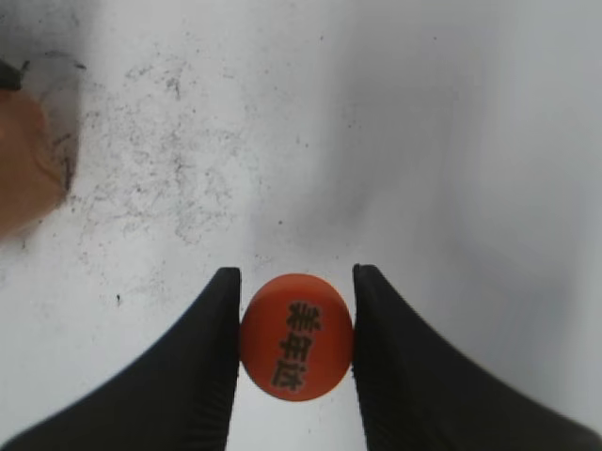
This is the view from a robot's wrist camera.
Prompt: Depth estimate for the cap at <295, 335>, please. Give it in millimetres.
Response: about 104 millimetres

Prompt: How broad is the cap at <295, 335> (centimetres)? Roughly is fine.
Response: about 3 centimetres

